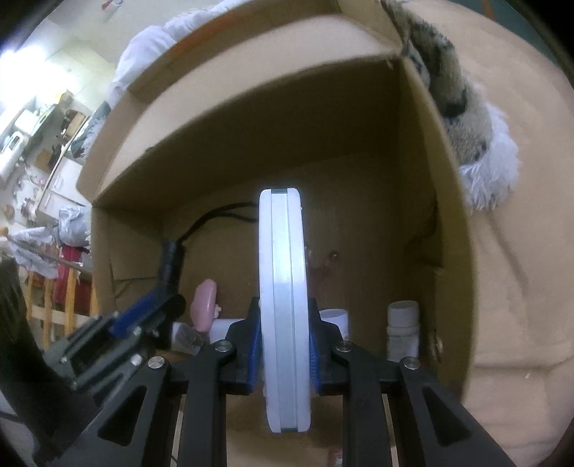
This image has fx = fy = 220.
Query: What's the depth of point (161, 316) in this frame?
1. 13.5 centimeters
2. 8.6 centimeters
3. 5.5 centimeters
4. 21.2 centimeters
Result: 1.
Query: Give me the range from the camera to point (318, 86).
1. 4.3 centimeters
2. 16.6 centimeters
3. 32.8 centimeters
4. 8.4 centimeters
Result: 4.
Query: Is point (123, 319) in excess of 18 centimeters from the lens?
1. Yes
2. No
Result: 2.
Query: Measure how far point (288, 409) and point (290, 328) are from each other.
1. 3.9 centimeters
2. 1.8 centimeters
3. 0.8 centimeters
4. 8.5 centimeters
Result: 1.
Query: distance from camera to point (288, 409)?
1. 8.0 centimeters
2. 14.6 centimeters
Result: 1.
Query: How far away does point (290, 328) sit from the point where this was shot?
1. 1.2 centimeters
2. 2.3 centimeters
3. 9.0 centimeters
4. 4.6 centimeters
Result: 3.
